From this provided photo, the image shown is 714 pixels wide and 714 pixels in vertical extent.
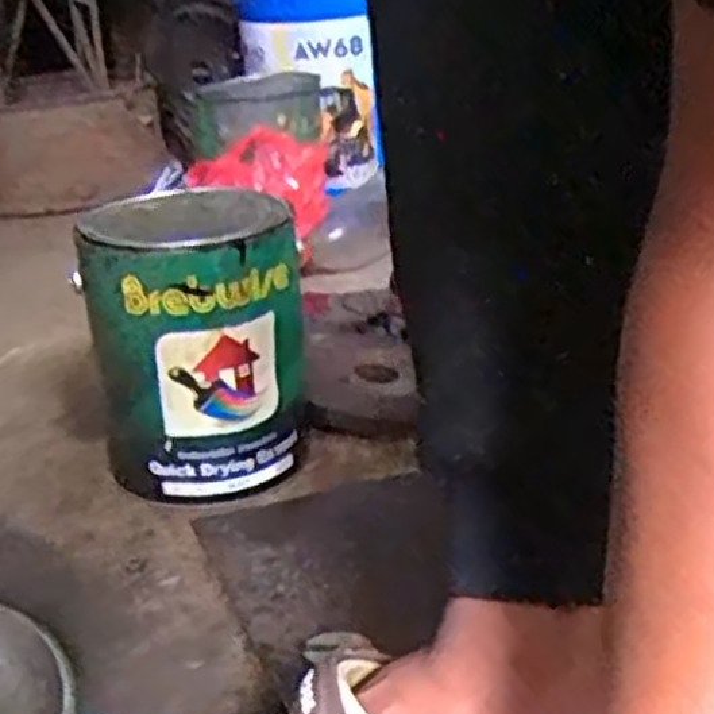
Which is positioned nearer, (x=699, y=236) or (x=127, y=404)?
(x=699, y=236)

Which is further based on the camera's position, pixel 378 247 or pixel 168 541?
pixel 378 247

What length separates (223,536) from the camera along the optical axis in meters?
0.76

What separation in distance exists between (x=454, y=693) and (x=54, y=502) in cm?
53.1

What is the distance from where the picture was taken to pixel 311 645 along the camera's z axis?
61.0cm

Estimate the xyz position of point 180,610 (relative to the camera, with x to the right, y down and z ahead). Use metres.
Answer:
(-0.118, 0.170, 0.689)

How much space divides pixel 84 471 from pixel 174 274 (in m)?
0.24

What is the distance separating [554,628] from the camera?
16.18 inches

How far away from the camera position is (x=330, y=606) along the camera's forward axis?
65.4 centimetres

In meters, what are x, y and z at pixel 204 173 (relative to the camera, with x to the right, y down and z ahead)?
(-0.187, -0.222, 1.292)

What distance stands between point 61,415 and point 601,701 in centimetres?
71.0

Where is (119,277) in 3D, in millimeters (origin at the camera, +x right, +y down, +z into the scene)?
(-172, -57, 756)

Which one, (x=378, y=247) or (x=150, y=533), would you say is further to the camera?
(x=378, y=247)

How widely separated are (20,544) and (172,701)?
251 millimetres

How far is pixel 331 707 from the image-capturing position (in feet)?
1.34

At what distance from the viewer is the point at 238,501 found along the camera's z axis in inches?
31.95

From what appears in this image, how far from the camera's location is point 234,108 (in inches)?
53.45

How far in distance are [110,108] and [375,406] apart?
3.746 ft

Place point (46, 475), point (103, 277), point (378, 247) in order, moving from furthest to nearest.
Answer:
point (378, 247), point (46, 475), point (103, 277)

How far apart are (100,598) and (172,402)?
0.515 ft

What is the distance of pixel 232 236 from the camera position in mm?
758

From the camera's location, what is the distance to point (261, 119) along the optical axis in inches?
52.93

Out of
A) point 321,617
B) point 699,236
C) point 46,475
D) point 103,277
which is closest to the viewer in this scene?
point 699,236
